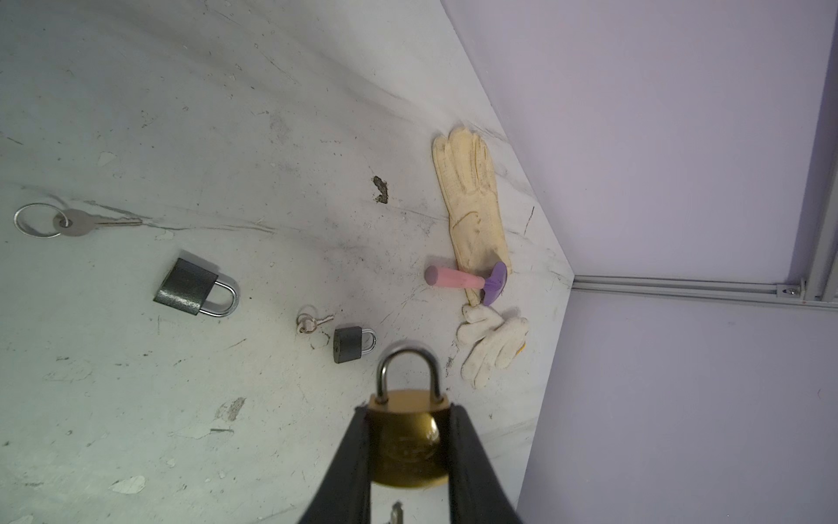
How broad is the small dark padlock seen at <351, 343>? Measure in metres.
My estimate is 0.034 metres.
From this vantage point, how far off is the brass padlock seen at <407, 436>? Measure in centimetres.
The depth is 7.9 centimetres.
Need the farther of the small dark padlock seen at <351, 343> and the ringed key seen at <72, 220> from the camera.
It's the small dark padlock.
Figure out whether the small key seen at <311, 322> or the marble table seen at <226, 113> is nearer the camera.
The nearer one is the marble table.
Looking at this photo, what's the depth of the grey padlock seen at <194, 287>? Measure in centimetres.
The camera is 21.8 centimetres from the grey padlock seen at <194, 287>.
